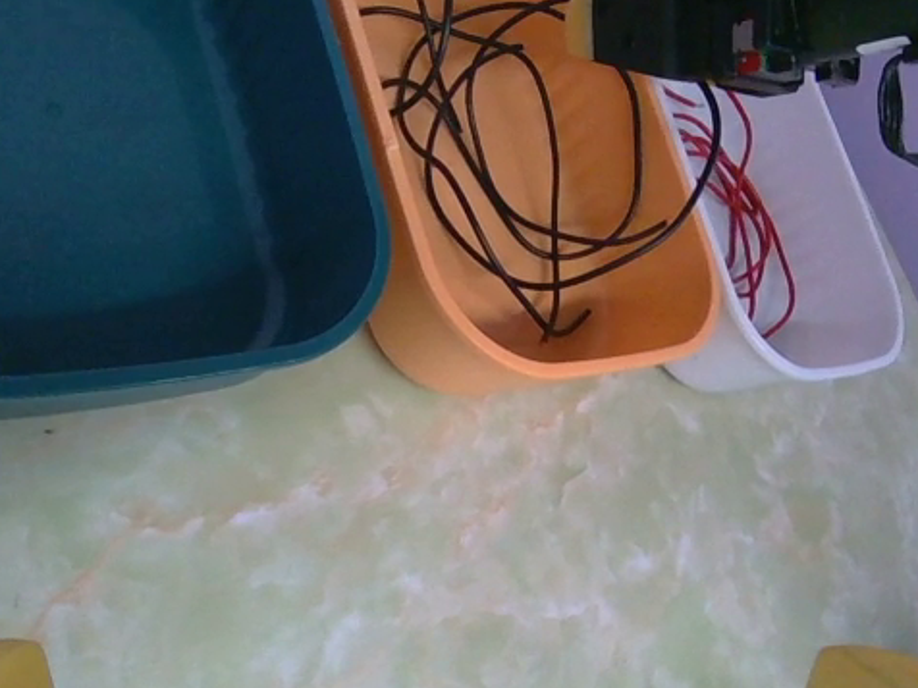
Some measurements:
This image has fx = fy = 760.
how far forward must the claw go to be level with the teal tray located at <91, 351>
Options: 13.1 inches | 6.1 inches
6.1 inches
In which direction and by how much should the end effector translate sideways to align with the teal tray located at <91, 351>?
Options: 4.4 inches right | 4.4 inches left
4.4 inches left
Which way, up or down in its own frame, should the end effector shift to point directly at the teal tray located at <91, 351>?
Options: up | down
down
